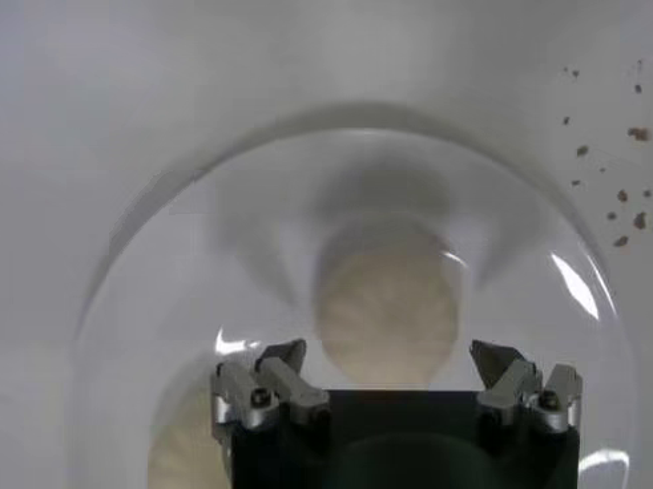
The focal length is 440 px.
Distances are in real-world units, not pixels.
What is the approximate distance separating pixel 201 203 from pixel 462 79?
0.565ft

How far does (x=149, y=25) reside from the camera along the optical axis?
26.0 cm

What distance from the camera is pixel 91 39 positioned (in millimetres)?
260

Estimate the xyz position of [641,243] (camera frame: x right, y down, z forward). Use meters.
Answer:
(0.207, 0.000, 0.266)

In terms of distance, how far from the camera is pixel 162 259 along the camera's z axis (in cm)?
24.4

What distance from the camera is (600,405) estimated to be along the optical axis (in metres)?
0.26

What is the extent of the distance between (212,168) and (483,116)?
0.17m

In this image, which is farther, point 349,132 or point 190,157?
point 190,157

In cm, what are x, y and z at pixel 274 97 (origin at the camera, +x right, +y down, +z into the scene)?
(-3.0, -8.7, 26.2)

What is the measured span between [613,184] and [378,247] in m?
0.16

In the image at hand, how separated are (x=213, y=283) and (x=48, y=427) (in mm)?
126

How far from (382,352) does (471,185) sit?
0.11 meters

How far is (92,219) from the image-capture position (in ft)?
0.86

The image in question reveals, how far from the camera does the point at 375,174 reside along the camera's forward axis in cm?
24.6

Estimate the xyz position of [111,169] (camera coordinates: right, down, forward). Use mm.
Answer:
(-122, -43, 261)

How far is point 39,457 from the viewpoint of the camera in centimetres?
26.4

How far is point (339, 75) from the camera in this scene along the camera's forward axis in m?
0.26

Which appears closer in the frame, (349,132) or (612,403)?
(349,132)

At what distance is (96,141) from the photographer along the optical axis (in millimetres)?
261

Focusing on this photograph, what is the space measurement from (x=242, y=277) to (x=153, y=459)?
11.3 cm

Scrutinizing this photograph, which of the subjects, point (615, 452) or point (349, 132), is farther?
point (615, 452)
